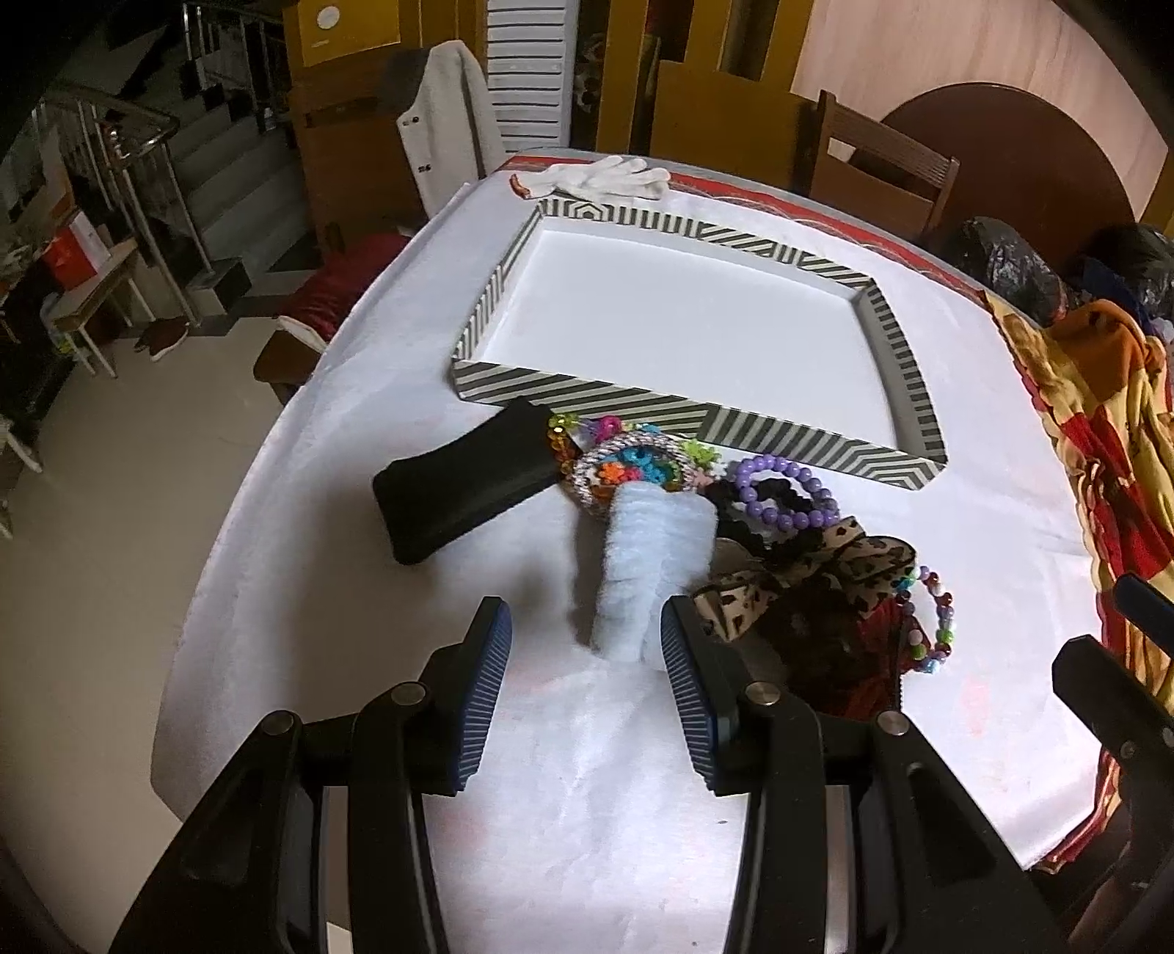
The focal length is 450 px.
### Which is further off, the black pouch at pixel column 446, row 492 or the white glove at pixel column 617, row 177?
white glove

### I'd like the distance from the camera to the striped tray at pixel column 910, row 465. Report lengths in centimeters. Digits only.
24.1

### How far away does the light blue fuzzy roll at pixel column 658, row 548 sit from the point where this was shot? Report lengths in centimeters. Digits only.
19.3

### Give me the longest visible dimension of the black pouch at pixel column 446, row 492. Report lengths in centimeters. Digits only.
9.4

